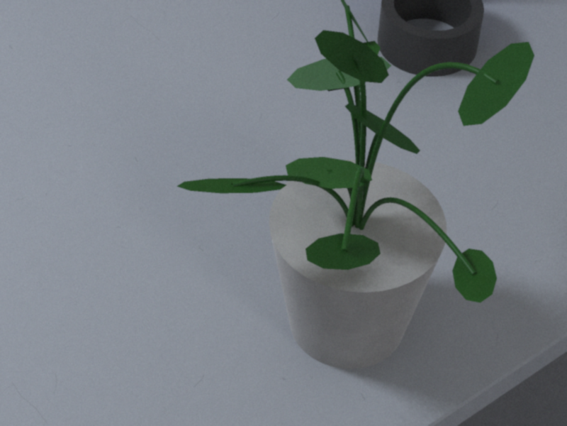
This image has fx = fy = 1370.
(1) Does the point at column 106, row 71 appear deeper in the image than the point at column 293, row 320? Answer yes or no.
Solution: yes
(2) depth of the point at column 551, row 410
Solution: roughly 1.797 m
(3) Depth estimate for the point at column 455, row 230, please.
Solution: roughly 1.196 m
